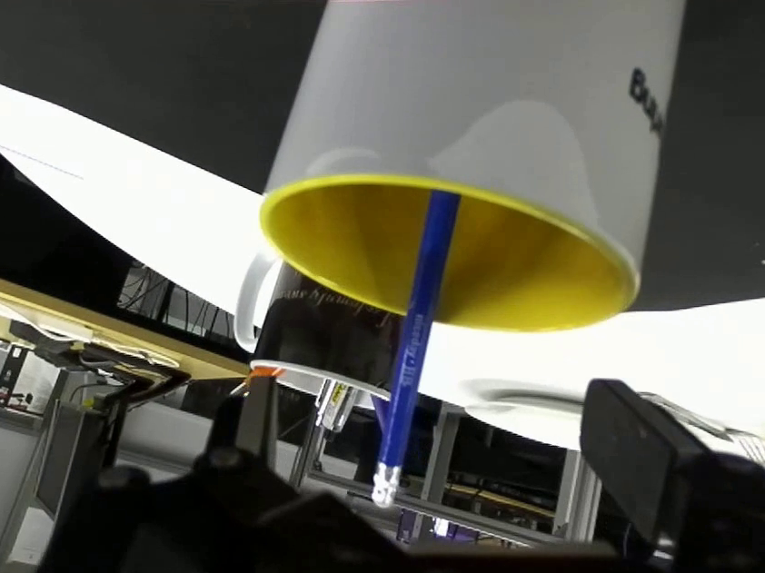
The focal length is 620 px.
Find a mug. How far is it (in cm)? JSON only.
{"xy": [487, 101], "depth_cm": 10.4}
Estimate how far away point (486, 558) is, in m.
0.087
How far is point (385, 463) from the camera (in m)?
0.191
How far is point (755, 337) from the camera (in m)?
0.372
